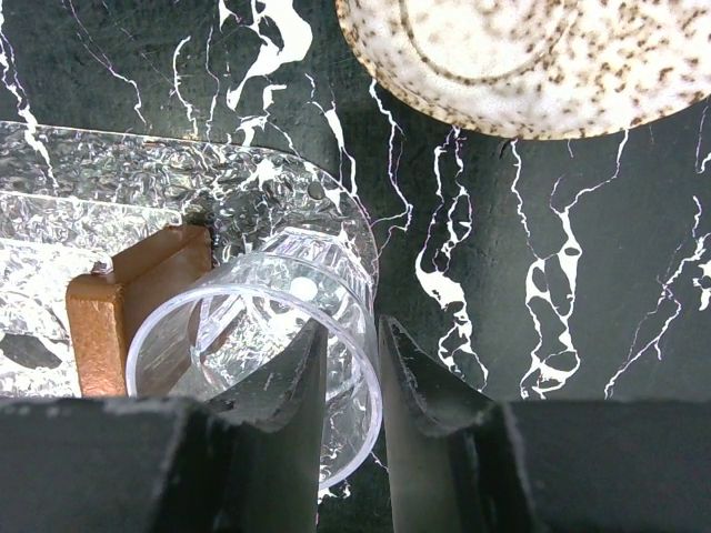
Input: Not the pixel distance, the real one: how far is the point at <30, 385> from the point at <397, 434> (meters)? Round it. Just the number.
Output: 0.27
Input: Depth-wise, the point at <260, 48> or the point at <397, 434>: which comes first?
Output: point at <397, 434>
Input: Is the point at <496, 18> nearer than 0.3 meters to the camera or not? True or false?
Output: true
